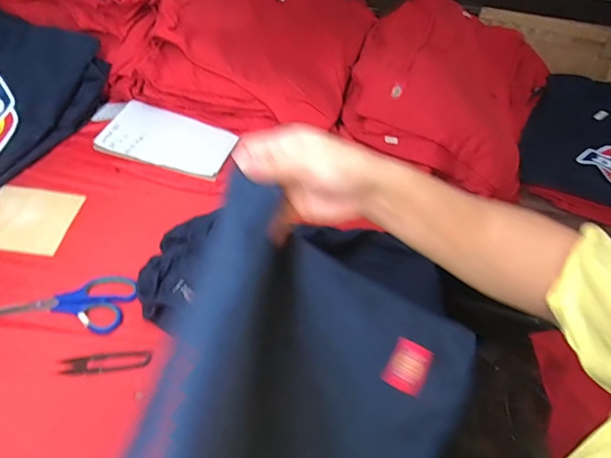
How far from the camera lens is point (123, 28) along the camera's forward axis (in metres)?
0.711

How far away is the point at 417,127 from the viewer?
750 millimetres

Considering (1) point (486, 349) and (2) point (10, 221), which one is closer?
(2) point (10, 221)

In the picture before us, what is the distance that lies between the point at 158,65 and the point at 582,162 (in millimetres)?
810

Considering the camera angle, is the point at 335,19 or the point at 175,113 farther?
the point at 335,19

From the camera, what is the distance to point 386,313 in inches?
14.86

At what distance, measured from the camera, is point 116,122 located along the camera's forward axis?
713 mm

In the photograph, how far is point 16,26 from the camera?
0.672 m

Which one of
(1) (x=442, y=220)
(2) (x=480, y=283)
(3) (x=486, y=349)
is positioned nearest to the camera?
(1) (x=442, y=220)

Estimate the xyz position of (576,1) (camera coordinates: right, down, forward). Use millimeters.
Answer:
(664, -558, 1009)

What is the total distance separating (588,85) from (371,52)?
19.11 inches

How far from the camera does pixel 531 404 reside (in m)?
1.399

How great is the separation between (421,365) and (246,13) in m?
0.818

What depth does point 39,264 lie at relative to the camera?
1.832ft

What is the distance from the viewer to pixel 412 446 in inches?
14.21

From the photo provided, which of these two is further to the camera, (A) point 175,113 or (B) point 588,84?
(B) point 588,84

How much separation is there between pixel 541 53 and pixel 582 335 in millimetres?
992

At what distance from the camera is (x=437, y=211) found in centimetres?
34.6

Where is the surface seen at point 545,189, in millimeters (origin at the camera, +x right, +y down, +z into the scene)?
(465, -77, 809)

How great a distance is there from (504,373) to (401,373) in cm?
126.0

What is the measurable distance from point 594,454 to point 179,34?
78.6 cm

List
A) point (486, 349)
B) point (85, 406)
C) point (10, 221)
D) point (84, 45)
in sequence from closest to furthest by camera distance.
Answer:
point (85, 406) < point (10, 221) < point (84, 45) < point (486, 349)

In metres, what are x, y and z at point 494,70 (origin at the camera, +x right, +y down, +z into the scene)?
(0.413, -0.347, 0.907)
